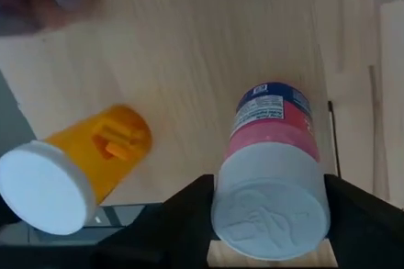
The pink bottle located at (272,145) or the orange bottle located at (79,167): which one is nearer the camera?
That would be the pink bottle.
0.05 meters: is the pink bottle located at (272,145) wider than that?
no
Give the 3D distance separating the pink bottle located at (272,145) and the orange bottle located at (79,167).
Around 0.087 meters.
